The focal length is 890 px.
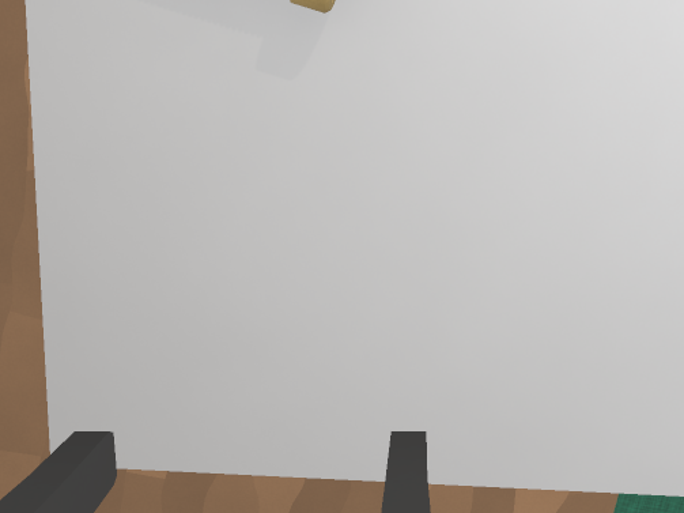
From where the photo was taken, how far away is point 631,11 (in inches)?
10.48

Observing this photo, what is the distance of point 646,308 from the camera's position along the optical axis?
28.8cm

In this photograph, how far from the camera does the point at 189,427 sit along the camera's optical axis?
31.4cm

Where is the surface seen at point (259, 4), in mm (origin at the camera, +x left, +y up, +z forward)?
(25, 78, 277)

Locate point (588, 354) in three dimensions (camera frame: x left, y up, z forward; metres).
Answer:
(-0.083, -0.033, 0.294)

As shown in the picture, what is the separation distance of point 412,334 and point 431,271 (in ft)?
0.07

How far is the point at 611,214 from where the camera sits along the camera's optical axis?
28.2 cm

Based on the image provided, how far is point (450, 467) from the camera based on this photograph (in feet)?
1.01

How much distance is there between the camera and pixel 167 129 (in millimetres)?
289

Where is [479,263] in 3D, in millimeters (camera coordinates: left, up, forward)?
(-45, -2, 290)

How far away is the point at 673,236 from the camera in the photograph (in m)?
0.28

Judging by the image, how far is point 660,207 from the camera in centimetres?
28.0

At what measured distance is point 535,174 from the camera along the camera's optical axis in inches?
11.07
